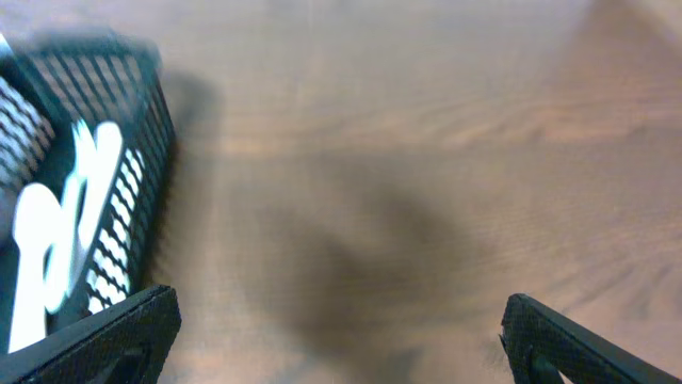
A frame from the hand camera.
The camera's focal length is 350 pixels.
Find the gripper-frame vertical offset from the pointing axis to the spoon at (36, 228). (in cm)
down 6.4 cm
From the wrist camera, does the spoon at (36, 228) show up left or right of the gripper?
left
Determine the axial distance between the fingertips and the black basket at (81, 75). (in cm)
23.3 cm
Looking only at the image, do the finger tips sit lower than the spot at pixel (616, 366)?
no
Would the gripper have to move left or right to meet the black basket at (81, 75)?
left
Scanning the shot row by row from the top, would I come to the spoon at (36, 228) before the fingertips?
yes
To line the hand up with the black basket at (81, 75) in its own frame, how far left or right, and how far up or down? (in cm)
left 22.0 cm, then up 3.9 cm
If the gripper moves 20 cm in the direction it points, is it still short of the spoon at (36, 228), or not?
no
